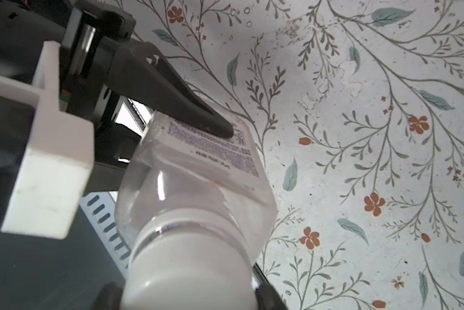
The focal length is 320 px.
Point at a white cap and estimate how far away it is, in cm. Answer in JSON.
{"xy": [188, 301], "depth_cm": 7.9}
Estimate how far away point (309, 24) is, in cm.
28.1
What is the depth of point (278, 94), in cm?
29.4
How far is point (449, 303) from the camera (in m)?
0.274
